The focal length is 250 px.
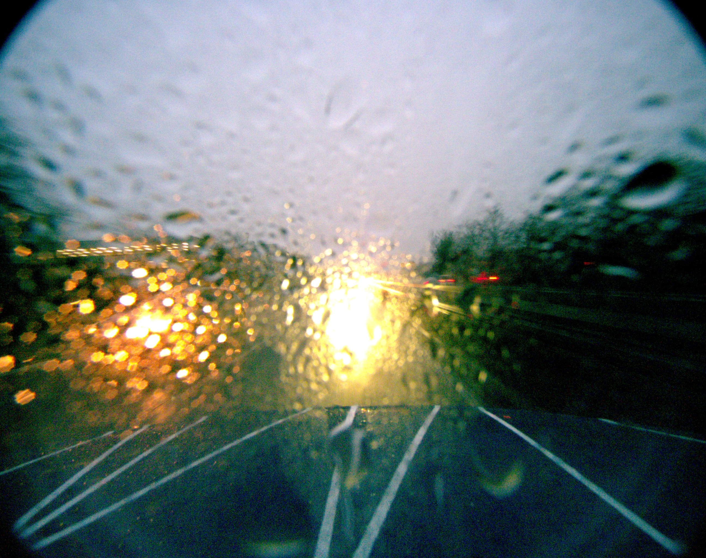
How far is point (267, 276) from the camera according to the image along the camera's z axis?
57.2 meters

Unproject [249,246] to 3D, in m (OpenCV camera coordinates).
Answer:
(-18.83, -6.26, 44.63)

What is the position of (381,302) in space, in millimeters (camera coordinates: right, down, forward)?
(1903, 1416, 17181)

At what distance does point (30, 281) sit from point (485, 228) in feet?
161

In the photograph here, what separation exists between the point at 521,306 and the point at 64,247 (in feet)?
79.6

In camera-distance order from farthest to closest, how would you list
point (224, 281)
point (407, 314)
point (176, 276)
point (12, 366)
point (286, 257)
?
point (286, 257)
point (224, 281)
point (176, 276)
point (407, 314)
point (12, 366)

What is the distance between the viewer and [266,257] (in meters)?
53.2

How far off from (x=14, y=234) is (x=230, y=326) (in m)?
14.9

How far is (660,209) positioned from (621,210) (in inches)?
71.5

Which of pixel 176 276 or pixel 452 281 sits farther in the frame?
pixel 176 276

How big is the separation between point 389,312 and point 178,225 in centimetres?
2823

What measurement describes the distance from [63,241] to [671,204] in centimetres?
3828

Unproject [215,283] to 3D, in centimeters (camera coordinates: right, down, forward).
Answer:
(-1830, 23, 3268)

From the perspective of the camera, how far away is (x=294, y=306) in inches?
629

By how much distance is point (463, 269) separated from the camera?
4954 cm

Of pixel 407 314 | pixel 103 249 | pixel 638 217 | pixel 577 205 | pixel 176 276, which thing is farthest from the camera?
pixel 176 276

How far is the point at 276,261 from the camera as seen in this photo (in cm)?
6472

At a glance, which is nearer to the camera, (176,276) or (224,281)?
(176,276)

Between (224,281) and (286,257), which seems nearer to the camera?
(224,281)

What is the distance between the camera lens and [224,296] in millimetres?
7859

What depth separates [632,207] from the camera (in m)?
19.7

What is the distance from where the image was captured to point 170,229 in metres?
29.7

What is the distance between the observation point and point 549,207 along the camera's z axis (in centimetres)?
2801
